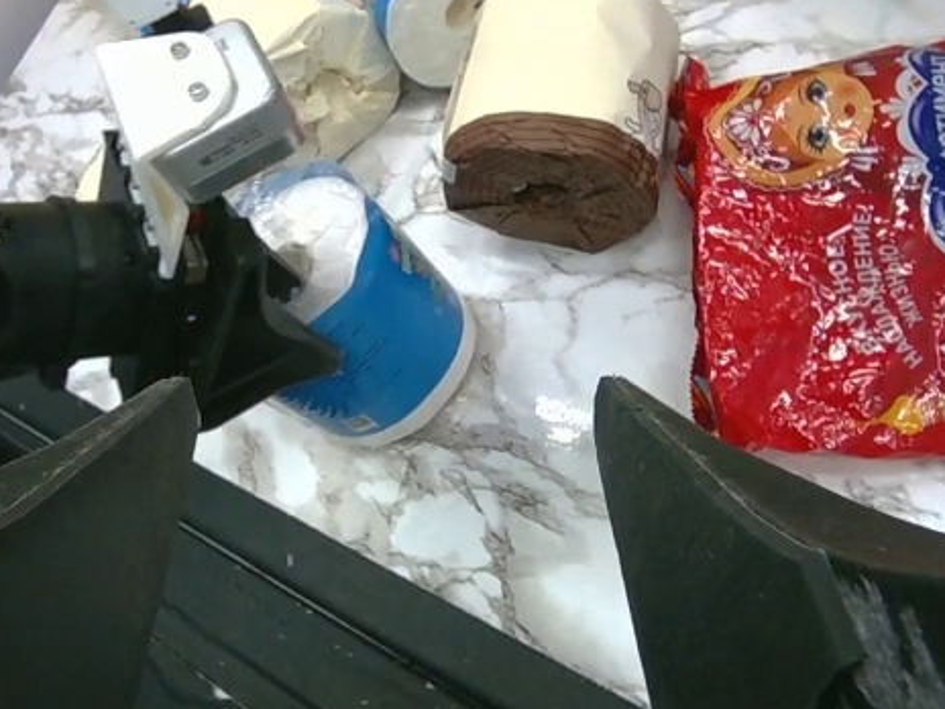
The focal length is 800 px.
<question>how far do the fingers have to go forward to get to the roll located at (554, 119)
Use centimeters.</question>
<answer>~22 cm.</answer>
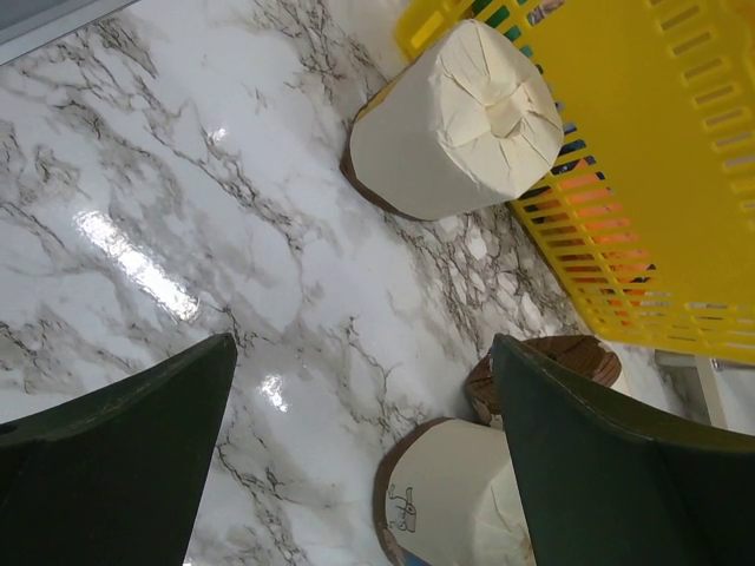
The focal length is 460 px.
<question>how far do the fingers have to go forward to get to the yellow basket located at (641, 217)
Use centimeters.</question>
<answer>~18 cm.</answer>
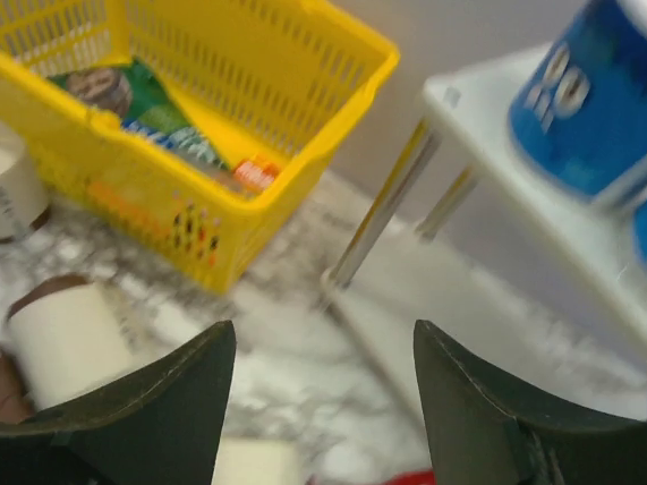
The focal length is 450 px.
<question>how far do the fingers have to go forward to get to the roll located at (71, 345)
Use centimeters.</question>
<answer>~12 cm.</answer>
